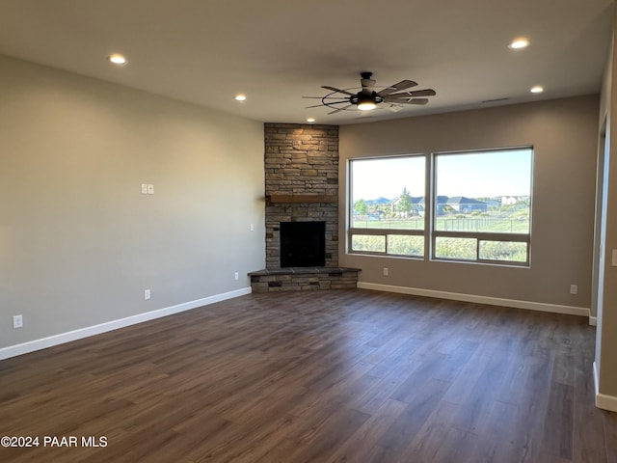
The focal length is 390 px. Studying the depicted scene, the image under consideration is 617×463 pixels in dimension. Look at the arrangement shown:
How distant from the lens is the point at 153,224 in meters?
5.06

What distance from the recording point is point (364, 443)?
238 cm

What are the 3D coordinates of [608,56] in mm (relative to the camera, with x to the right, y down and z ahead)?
(2678, -1560, 3521)

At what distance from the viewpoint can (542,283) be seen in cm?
538

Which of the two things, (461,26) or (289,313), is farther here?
(289,313)

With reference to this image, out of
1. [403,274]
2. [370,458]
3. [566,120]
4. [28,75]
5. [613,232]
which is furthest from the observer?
[403,274]

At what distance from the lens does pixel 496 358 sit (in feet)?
12.2

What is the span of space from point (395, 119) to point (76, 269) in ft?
16.4

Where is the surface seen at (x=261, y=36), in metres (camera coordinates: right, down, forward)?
(-0.38, -1.60, 3.25)

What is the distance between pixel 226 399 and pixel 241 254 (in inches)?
144

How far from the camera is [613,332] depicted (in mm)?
2740

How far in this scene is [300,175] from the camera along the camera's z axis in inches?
270

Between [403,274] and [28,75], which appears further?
[403,274]

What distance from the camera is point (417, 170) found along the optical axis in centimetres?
641

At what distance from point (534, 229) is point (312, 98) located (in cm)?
350

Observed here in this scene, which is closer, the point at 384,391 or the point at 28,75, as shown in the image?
the point at 384,391

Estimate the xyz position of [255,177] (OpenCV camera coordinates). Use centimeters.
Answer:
(-88, -90, 664)

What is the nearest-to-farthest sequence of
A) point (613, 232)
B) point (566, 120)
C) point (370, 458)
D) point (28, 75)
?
point (370, 458) → point (613, 232) → point (28, 75) → point (566, 120)

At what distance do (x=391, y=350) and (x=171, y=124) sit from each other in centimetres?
393

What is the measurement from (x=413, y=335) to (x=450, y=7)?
3165 mm

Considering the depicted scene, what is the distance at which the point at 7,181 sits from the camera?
371 centimetres

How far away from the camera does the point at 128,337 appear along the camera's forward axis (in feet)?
14.3

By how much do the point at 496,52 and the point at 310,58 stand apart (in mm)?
1698
